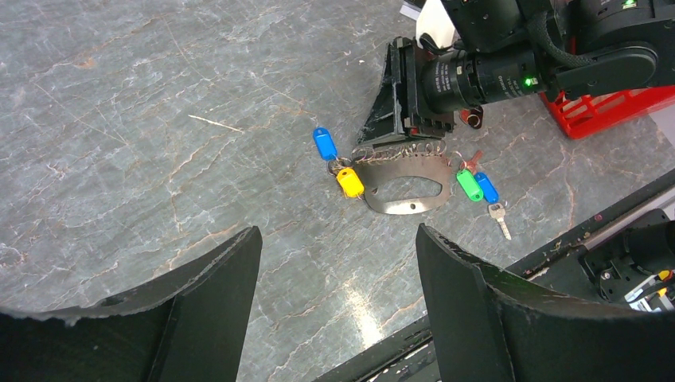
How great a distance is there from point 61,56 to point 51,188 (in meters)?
0.170

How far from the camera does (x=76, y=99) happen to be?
39.2 centimetres

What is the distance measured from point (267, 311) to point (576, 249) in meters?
0.432

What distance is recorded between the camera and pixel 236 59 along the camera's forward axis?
461 millimetres

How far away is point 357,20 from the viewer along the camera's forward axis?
21.23 inches

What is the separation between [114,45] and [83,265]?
0.895 feet

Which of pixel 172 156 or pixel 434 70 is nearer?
pixel 434 70

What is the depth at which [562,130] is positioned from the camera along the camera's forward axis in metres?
0.560

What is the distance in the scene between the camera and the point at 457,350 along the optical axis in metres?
0.099

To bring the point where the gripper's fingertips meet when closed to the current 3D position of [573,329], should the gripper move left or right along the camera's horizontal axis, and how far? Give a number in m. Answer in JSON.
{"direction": "right", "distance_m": 0.036}

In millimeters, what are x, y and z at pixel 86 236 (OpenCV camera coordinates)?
(-261, 46, 346)

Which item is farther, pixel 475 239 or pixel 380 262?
pixel 475 239

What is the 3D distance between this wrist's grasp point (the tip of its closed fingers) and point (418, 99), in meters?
0.228

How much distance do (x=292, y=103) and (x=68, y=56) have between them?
0.270 m

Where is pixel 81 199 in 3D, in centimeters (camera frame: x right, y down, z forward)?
(-27.4, 0.8, 35.7)

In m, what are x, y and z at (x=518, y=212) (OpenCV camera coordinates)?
(0.248, 0.029, 0.483)

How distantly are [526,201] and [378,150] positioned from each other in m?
0.238

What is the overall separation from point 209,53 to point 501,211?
44.9cm

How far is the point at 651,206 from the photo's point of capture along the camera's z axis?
545 millimetres

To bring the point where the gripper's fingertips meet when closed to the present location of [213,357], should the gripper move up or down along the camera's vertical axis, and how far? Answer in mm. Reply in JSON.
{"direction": "down", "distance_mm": 27}

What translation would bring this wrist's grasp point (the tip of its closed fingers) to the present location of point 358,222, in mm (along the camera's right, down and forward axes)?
(21, 19, 272)

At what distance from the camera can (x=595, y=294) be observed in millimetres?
461

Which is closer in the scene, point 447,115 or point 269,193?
point 447,115

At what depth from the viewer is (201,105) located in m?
0.426

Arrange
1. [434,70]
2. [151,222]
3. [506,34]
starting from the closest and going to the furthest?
[506,34] < [434,70] < [151,222]

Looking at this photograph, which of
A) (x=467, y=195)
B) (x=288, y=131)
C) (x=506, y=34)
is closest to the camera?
(x=506, y=34)

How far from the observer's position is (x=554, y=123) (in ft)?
1.846
